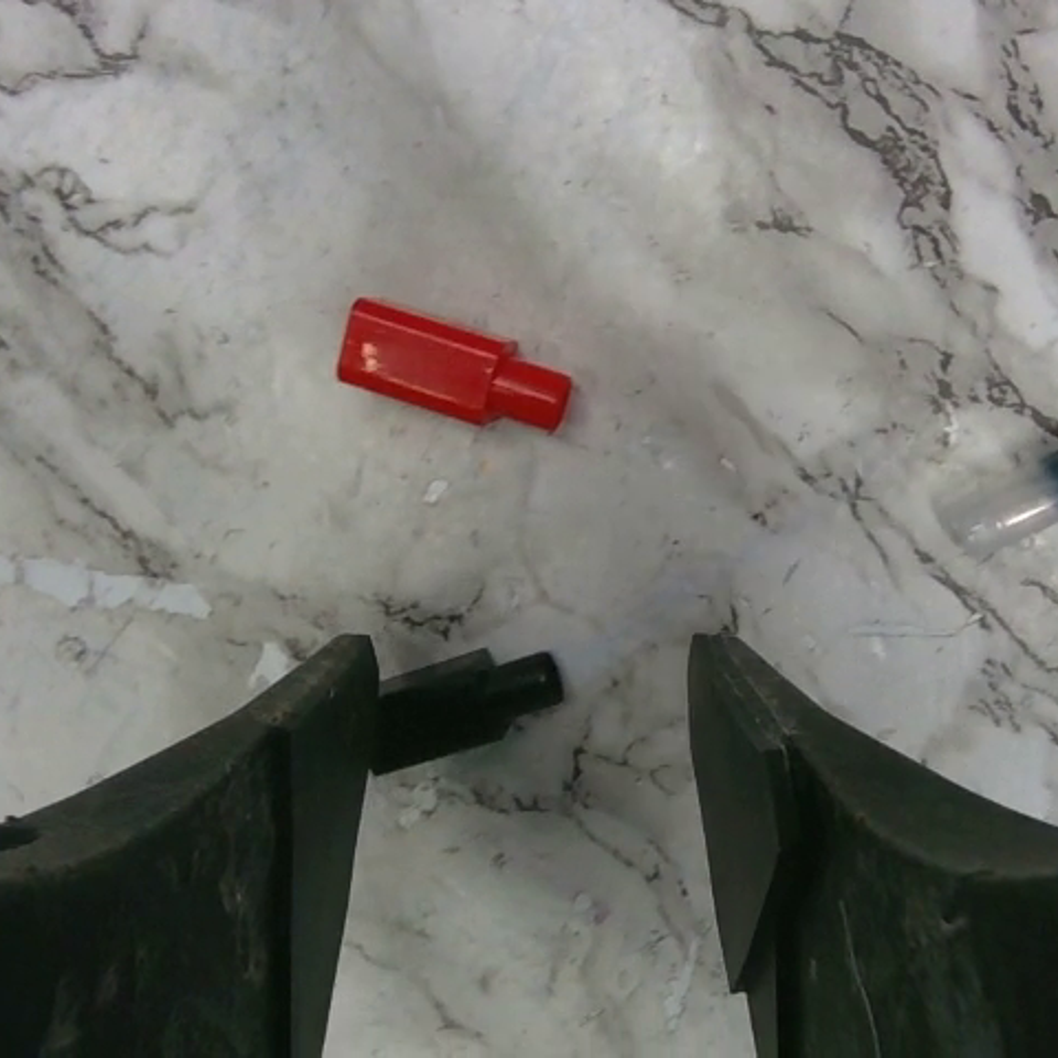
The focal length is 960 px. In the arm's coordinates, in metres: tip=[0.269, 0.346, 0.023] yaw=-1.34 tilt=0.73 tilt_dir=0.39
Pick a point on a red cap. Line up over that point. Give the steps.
Red cap: at (424, 362)
Where the gripper would land: (543, 638)
Offset right in the picture ≈ -0.014 m
Offset up in the picture ≈ 0.045 m
Picture right, in the arm's axes = (cos(yaw), sin(yaw)) = (cos(-1.34), sin(-1.34)) = (0.229, -0.973)
Picture up, in the arm's axes = (-sin(yaw), cos(yaw)) = (0.973, 0.229)
Move = offset right × picture right + offset up × picture up = -0.014 × (0.229, -0.973) + 0.045 × (0.973, 0.229) = (0.041, 0.024) m
Goal = tip + move = (0.269, 0.346) + (0.041, 0.024) = (0.310, 0.370) m
Length of the move = √(0.041² + 0.024²) = 0.048 m
Lined up to begin with (within 0.02 m)? 0.048 ≥ 0.02, so no
